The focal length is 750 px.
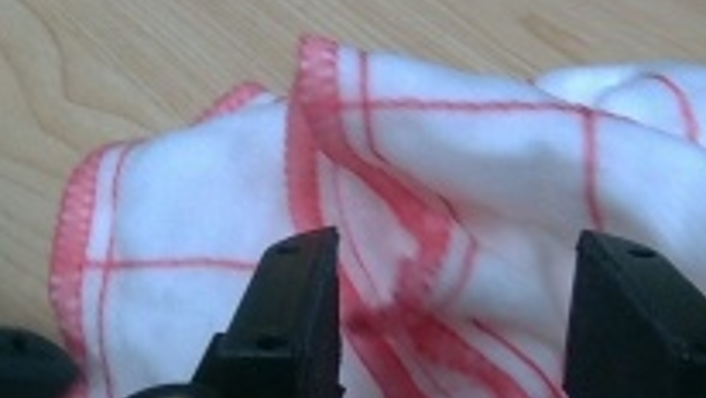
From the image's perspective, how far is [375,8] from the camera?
22.1cm

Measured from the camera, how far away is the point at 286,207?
14.4cm

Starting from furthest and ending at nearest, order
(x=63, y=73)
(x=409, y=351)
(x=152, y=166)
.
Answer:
(x=63, y=73)
(x=152, y=166)
(x=409, y=351)

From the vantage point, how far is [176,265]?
0.14m

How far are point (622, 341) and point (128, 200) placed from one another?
0.328 feet

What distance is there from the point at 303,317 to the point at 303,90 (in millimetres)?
63

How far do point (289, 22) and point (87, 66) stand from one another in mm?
58

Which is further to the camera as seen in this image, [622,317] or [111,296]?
[111,296]

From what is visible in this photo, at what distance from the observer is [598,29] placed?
0.21m

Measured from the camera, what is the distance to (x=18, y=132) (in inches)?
7.84

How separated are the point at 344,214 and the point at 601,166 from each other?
46 mm

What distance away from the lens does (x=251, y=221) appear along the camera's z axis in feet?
0.47

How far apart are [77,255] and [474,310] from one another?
0.255 ft

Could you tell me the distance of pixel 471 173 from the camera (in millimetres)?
128

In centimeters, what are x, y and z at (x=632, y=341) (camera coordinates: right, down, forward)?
(3.0, 1.6, 7.9)

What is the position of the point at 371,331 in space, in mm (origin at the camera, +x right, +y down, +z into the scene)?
(3, 23, 126)

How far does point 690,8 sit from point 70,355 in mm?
187

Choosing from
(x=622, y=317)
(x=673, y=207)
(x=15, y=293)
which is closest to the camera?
(x=622, y=317)

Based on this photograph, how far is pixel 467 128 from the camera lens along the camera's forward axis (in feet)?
0.41

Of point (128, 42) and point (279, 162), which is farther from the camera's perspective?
point (128, 42)

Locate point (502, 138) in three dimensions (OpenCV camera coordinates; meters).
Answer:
(0.024, -0.010, 0.122)

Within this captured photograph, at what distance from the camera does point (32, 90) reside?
0.683ft

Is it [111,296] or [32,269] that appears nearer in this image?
[111,296]
